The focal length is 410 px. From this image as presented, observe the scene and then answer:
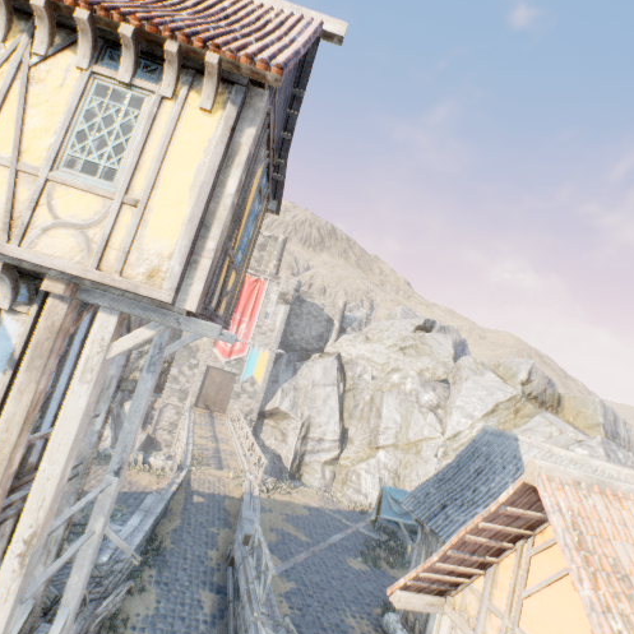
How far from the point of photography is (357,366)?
43094mm

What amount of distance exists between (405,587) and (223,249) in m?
6.39

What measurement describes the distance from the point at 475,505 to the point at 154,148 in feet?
38.0

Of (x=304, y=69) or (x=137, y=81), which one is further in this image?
(x=304, y=69)

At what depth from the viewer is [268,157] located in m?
6.69

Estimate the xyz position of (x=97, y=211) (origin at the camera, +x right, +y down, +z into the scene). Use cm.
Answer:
(-257, -124, 471)

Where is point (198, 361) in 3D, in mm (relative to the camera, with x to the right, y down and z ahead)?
(-11207, 4150, 38575)

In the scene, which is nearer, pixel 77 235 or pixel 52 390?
pixel 77 235

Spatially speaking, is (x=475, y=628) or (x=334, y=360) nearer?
(x=475, y=628)

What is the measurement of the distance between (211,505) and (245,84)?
18.1m

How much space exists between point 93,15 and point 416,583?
9.28 meters

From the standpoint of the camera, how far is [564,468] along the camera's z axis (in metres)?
5.37

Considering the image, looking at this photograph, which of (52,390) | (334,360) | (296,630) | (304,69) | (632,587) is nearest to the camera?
(632,587)

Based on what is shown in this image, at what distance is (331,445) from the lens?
38305 mm

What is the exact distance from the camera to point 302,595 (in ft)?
42.2

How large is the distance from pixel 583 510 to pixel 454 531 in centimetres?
668

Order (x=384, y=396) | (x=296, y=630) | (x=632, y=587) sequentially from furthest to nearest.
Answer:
(x=384, y=396) > (x=296, y=630) > (x=632, y=587)

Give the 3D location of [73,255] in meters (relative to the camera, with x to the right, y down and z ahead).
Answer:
(-2.80, -0.71, 4.64)

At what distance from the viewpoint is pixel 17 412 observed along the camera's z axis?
4789 millimetres

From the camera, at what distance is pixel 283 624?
1101cm

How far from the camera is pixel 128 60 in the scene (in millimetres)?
4755

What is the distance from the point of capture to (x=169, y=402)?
3754 cm

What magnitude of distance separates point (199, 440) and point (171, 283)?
24.4 metres
